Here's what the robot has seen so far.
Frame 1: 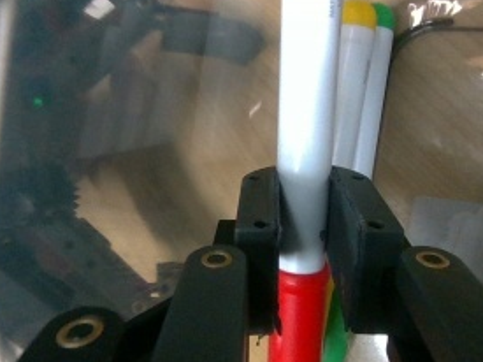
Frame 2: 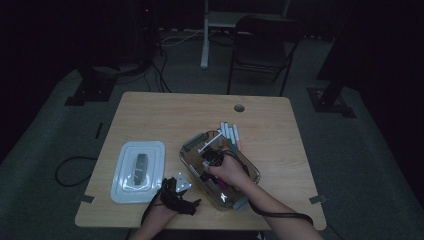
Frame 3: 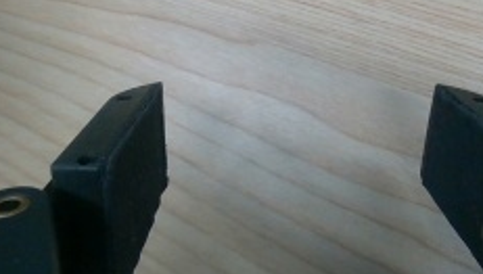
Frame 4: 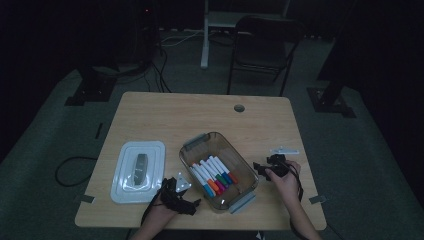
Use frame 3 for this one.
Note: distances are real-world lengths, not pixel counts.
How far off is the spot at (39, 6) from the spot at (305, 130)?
~10.9 centimetres
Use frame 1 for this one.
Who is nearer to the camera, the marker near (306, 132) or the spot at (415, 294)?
the spot at (415, 294)
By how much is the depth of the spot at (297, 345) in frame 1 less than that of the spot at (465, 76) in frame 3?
2.6 centimetres
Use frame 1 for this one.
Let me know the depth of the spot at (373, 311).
~7.6 centimetres
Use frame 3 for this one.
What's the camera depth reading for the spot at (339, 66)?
~13.5 centimetres
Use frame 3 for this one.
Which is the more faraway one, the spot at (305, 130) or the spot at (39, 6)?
the spot at (39, 6)
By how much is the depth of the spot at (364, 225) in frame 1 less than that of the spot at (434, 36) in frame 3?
6.0 centimetres
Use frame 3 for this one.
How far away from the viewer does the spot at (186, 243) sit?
~12.2 centimetres
